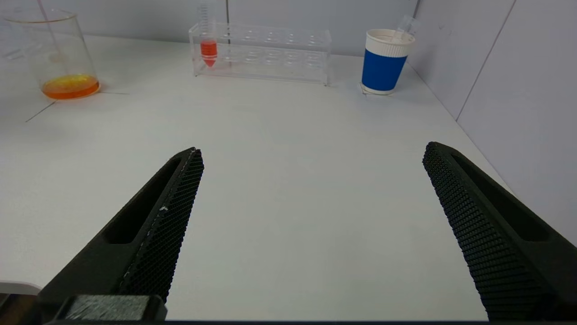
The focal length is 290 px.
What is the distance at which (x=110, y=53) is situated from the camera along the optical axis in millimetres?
572

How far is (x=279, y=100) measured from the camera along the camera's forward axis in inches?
18.33

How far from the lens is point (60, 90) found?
1.351 ft

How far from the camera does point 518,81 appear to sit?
335mm

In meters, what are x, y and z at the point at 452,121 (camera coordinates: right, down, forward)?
(0.252, -0.070, 0.453)

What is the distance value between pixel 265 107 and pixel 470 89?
30.0 centimetres

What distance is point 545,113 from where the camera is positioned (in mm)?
298

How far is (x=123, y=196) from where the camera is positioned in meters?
0.285

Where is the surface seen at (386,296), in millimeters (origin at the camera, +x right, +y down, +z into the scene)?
(74, 100, 224)

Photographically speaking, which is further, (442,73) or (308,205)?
(442,73)

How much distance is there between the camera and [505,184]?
1.129 feet

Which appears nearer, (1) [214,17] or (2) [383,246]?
(2) [383,246]

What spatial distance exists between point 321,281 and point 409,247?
0.295ft

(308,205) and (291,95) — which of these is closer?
(308,205)

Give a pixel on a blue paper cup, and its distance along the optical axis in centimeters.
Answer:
(382, 62), 46.8 centimeters

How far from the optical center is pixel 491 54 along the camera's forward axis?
1.262 ft

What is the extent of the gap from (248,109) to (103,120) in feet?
0.637

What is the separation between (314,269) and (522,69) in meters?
0.324
